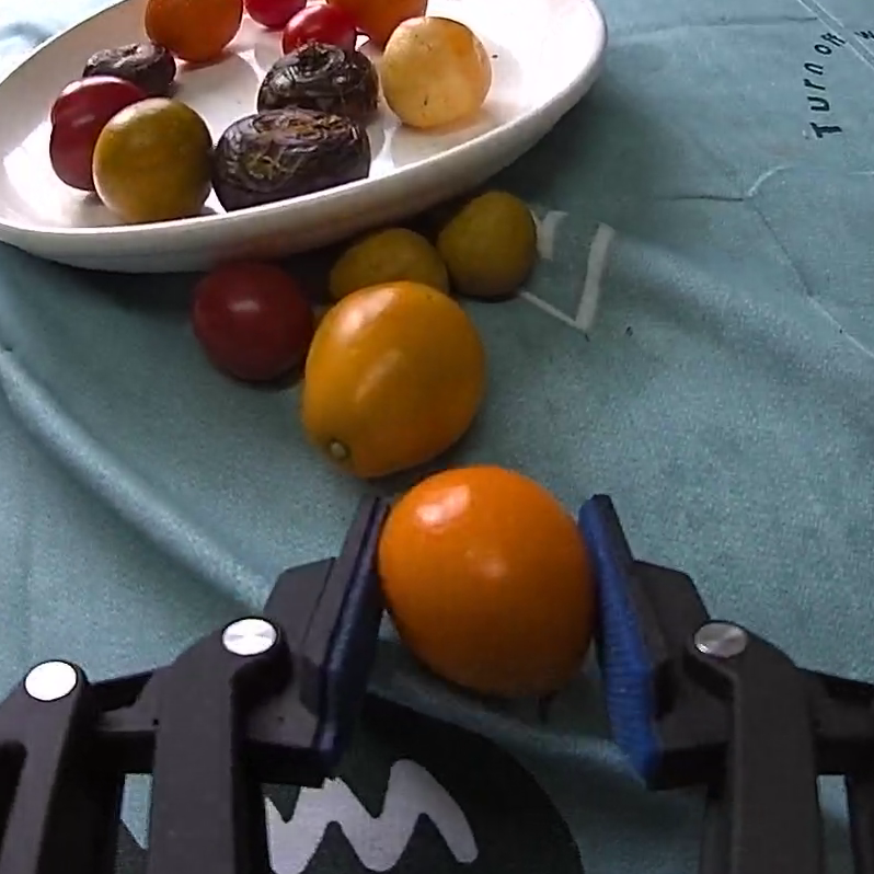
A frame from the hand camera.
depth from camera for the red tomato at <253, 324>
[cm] 14.9 cm
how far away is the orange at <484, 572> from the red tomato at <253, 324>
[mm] 85 mm
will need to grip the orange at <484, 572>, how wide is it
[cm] 3.3 cm
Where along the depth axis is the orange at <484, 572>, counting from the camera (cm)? 9.4 cm
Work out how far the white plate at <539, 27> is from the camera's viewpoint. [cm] 25.8 cm
